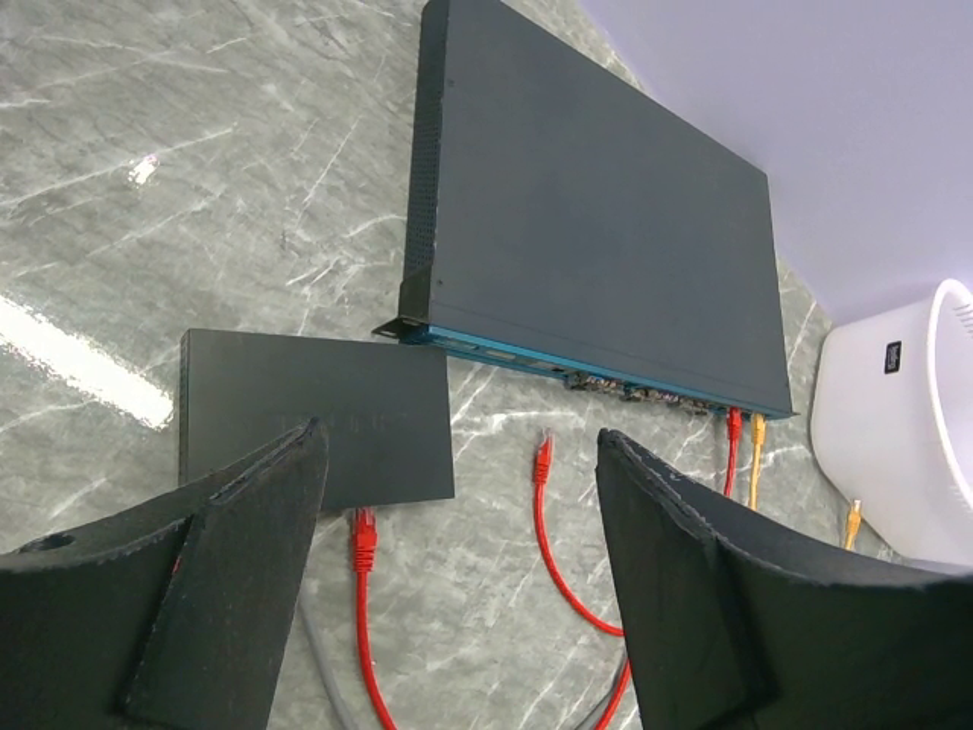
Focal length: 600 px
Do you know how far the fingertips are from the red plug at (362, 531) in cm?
22.5 centimetres
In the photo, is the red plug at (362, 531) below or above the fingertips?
below
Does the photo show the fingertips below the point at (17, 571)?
no
